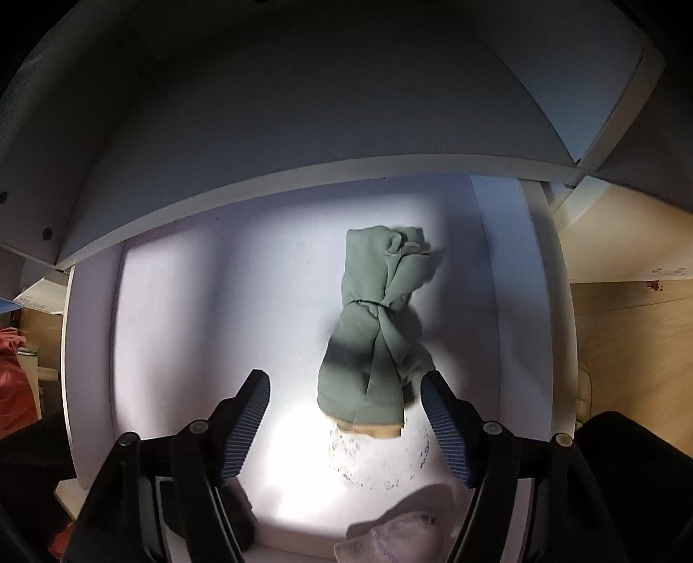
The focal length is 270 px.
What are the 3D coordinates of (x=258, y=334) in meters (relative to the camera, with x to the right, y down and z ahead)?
(-0.068, 0.026, 0.204)

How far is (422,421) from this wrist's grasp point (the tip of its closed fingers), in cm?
8.8

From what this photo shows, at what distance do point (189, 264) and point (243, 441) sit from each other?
0.694 feet

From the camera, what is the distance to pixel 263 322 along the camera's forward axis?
20.4cm

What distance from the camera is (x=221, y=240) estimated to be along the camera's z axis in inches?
8.86

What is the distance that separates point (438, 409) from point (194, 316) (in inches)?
8.57

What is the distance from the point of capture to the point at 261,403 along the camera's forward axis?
96 mm

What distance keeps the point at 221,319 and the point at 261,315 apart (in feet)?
0.130

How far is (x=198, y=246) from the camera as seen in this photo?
230 mm

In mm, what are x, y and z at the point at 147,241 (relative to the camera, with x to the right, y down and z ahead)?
(-234, -72, 249)

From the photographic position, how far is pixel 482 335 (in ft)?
0.579

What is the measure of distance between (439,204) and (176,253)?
25.5 cm

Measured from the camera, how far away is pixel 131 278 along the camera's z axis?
0.245 meters

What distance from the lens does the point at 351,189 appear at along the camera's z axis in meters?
0.221

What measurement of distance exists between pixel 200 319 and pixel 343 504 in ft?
0.660

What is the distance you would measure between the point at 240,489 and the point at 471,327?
237 mm

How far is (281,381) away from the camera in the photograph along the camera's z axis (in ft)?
0.642

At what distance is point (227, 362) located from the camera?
0.205m

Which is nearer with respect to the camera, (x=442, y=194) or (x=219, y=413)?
(x=219, y=413)

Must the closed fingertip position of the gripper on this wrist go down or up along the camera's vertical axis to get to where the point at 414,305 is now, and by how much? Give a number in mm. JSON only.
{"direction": "up", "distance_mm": 33}

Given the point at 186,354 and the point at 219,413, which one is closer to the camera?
the point at 219,413

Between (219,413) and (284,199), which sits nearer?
(219,413)

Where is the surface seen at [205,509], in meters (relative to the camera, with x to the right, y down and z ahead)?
(-0.031, 0.047, 0.040)

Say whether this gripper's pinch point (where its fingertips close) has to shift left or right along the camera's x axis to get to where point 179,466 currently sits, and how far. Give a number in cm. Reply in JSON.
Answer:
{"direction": "left", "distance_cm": 4.4}

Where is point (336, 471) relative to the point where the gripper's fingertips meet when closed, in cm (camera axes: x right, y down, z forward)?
(-0.7, 9.6, 4.9)
